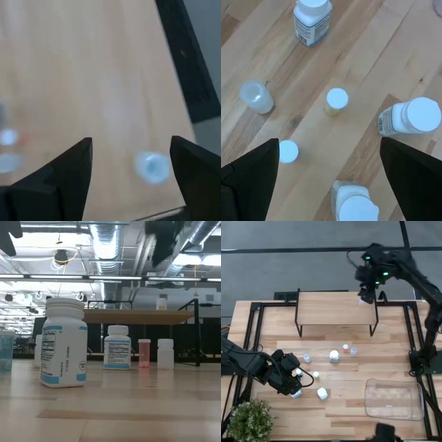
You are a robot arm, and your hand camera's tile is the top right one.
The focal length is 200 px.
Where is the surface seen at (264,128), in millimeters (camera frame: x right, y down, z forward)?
(-100, 27, 286)

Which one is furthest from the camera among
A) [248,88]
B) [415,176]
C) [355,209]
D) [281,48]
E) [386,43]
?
[386,43]

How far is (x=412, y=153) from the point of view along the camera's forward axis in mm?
87

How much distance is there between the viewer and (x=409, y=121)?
229mm

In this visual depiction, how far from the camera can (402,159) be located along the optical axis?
0.287ft

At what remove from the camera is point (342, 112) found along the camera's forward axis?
307 millimetres

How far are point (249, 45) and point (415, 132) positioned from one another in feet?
0.90

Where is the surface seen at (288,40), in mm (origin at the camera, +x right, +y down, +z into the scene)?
(-70, -114, 321)

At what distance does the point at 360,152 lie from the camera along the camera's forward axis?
0.30 metres

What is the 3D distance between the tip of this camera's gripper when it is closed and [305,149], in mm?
185

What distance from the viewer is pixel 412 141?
31.0 cm

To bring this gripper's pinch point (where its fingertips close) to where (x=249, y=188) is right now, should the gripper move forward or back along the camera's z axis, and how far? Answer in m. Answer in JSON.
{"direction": "back", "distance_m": 0.045}

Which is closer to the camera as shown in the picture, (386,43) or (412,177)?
(412,177)

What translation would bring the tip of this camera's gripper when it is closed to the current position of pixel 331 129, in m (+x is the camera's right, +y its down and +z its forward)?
(0.000, 0.008, 0.189)

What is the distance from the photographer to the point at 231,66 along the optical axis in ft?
0.98

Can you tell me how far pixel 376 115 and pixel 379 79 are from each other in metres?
0.06

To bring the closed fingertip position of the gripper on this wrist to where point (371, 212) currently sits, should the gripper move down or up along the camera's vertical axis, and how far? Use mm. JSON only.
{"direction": "down", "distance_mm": 80}

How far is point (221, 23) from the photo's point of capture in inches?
12.30

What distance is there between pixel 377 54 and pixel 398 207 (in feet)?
0.77

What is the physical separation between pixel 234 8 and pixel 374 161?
33.5 centimetres

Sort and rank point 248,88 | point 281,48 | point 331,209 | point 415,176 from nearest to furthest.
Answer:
point 415,176
point 248,88
point 331,209
point 281,48

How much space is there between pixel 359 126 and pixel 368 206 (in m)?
0.13

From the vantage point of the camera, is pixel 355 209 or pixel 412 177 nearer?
pixel 412 177

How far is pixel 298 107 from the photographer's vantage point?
0.982 ft

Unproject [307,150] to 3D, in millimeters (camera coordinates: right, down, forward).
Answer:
(-36, 58, 288)

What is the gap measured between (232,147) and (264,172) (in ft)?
0.75

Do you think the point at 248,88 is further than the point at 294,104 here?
No
